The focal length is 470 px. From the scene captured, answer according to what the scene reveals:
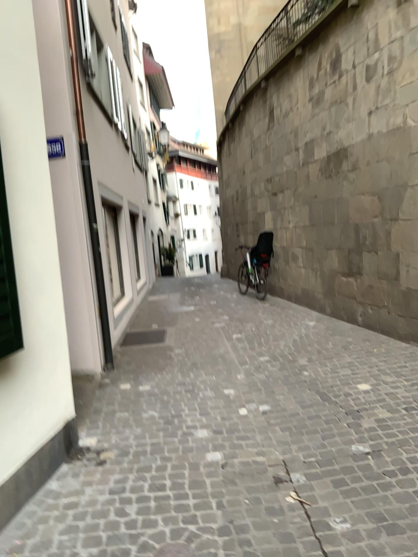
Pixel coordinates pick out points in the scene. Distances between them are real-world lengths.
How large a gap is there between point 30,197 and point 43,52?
3.61 feet

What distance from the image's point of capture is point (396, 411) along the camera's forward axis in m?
3.52

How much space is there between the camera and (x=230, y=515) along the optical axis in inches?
96.6

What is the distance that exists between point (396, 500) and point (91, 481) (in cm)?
175

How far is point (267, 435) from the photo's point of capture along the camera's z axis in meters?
3.36

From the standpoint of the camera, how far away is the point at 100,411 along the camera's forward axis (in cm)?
395

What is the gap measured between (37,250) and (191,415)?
1788 mm

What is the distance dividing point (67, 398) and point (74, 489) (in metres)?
0.69

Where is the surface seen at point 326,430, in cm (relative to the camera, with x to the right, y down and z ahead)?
(83, 110, 334)

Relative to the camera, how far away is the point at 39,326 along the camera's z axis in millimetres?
2961

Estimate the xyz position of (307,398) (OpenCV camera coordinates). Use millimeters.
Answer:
(825, 1030, 3969)

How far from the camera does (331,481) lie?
2.71m

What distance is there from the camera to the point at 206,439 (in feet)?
10.9

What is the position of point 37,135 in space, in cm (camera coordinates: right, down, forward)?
(-110, -90, 297)

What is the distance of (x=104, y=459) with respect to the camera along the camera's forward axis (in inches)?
123

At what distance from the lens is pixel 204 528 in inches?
92.6

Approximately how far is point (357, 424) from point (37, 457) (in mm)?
2179
